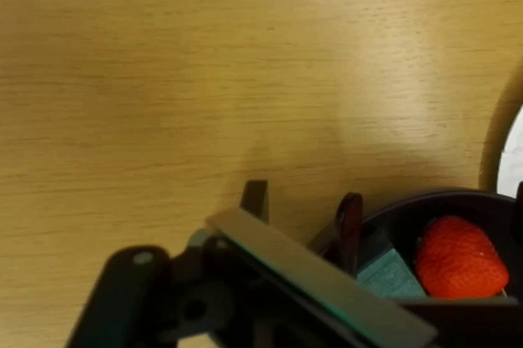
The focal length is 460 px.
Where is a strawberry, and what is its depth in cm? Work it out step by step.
Position in the image: (462, 273)
Edges: (421, 282), (490, 242)
Apparent span = sqrt((490 - 421)^2 + (282 - 242)^2) = 80 px
True span ≈ 4.0 cm
Distance from the camera = focal length * true span / apparent span = 460 * 4.0 / 80 = 23.0 cm
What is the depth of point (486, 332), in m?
0.086
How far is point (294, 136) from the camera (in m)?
0.248
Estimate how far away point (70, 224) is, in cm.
23.8
